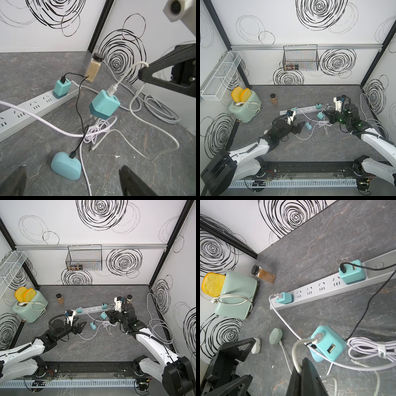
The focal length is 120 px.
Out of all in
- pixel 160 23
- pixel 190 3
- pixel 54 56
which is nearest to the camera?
pixel 190 3

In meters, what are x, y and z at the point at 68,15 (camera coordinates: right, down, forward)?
(-0.149, -0.380, 0.576)

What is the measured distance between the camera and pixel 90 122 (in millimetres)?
361

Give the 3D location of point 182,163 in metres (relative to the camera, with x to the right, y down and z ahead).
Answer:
(0.254, 0.190, 0.430)

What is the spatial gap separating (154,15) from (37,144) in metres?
0.705

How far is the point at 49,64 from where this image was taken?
0.481 metres

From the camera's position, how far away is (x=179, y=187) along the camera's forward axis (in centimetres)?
35.3

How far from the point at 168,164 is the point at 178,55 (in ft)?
1.076

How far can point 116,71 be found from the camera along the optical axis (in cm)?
78.0

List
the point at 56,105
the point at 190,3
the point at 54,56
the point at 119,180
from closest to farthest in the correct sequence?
1. the point at 190,3
2. the point at 119,180
3. the point at 56,105
4. the point at 54,56

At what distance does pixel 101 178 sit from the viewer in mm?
262

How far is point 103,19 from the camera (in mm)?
737

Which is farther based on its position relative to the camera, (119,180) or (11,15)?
(11,15)

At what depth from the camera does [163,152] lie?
0.419 m

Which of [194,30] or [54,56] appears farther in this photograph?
[54,56]

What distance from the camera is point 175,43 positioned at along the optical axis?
607mm

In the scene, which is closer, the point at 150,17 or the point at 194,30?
the point at 194,30

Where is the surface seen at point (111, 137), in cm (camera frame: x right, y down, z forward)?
(3.6, 10.9, 35.9)

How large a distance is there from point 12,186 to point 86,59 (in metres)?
0.672

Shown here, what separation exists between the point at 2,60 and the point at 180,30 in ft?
2.349

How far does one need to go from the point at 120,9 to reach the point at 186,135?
64.7 cm

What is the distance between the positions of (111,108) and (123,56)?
1.895 ft

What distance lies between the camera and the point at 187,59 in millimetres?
187
